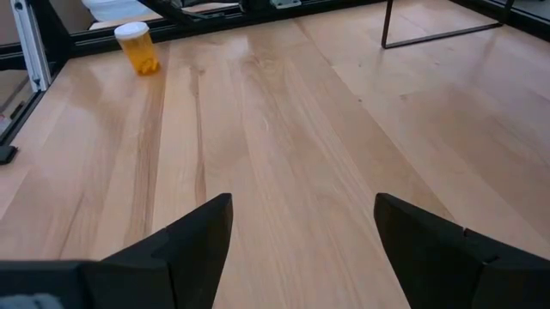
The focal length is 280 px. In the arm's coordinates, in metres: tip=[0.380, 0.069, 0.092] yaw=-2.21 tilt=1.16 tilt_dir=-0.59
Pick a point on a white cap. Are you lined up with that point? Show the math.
White cap: at (134, 29)
Going straight down, the gripper lands at: (312, 297)
Error right in the image ≈ -0.216 m
Error up in the image ≈ 0.336 m
Image right, in the arm's axes = (cos(yaw), sin(yaw)) = (cos(-2.21), sin(-2.21)) = (-0.597, -0.803)
Image up, in the arm's axes = (-sin(yaw), cos(yaw)) = (0.803, -0.597)
Move = error right * image right + error up * image up = -0.216 * (-0.597, -0.803) + 0.336 * (0.803, -0.597) = (0.399, -0.027) m
Target = tip + move = (0.380, 0.069) + (0.399, -0.027) = (0.779, 0.042) m
Length of the move = sqrt(0.399^2 + (-0.027)^2) = 0.400 m
Lined up (within 0.02 m)? 0.400 >= 0.02, so no
